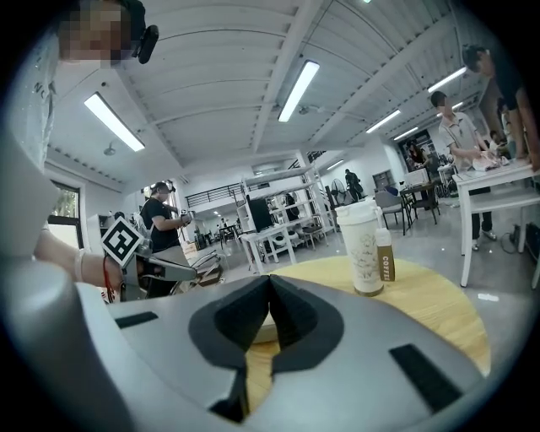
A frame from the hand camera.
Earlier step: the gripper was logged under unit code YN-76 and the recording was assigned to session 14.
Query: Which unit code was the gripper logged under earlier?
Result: Unit code YN-76
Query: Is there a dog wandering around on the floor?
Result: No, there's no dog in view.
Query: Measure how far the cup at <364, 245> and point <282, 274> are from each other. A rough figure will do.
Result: About 13 inches apart.
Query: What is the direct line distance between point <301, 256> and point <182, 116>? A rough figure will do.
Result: My estimate is 127 inches.
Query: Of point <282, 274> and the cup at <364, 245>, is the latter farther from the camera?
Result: Nope.
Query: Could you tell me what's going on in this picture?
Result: A gripper with dark fingertips reaches over a table where a patterned drink container with a brown tag stands. Behind it is a bright, open room with shelves, desks and chairs. Several people are standing around, some of them beside a white table on the right.
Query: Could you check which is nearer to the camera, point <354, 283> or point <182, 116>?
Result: Point <354, 283> is in front.
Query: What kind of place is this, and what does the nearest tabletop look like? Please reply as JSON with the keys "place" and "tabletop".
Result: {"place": "large indoor workspace or lab", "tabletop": "light yellow wood look with a rounded edge"}
